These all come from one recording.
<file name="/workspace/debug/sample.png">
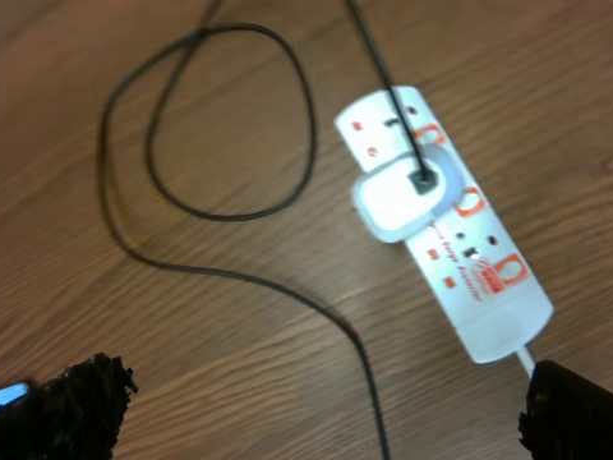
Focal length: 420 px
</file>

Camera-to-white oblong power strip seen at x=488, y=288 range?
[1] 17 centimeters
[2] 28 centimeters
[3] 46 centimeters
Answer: [2] 28 centimeters
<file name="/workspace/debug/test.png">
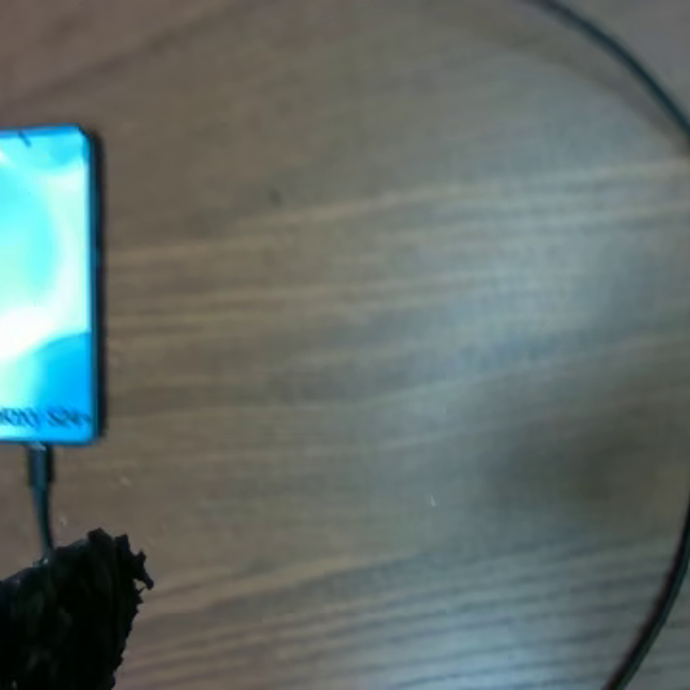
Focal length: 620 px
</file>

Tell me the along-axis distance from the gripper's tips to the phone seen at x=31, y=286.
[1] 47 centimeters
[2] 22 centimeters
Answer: [2] 22 centimeters
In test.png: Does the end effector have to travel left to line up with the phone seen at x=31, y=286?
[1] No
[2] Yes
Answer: [2] Yes
